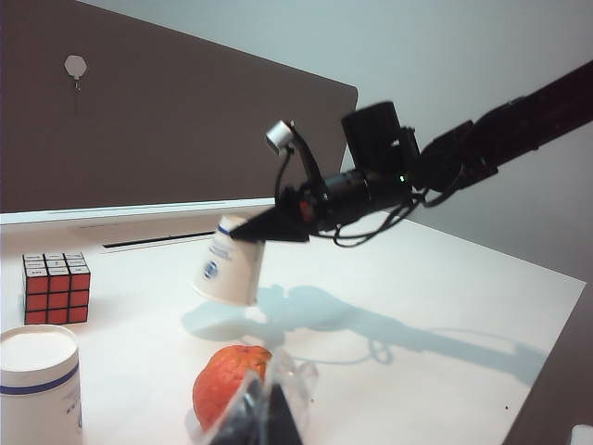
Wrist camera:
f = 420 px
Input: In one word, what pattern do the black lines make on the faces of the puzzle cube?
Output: Grid
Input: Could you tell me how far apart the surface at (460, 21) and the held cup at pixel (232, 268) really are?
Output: 121.0 cm
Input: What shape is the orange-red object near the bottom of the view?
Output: It is roughly round, like a ball.
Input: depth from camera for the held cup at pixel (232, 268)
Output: 44.8 cm
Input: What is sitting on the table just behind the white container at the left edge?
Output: A puzzle cube with red and white faces is sitting behind it.
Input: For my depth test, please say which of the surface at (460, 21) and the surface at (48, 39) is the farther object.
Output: the surface at (460, 21)
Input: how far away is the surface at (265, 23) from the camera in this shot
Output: 171.4 cm
